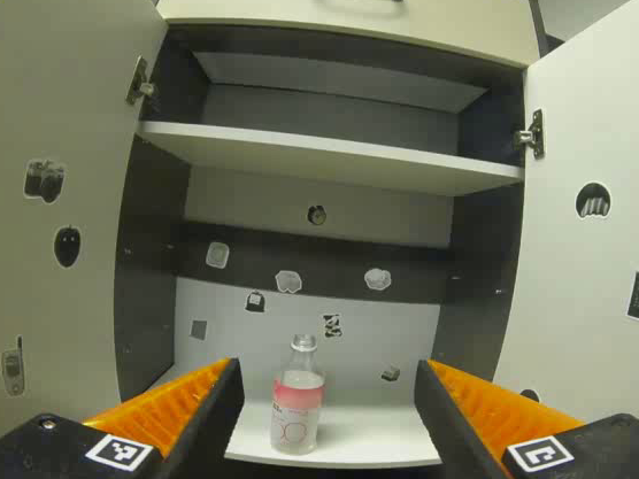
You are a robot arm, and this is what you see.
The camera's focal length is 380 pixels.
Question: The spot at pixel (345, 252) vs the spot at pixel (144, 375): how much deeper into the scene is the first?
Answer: ~12.6 cm

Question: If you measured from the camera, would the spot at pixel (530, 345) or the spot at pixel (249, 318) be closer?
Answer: The spot at pixel (530, 345)

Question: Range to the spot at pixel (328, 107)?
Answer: ~60.6 cm

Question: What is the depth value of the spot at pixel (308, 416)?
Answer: ~38.3 cm

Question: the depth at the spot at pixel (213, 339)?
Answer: ~62.8 cm

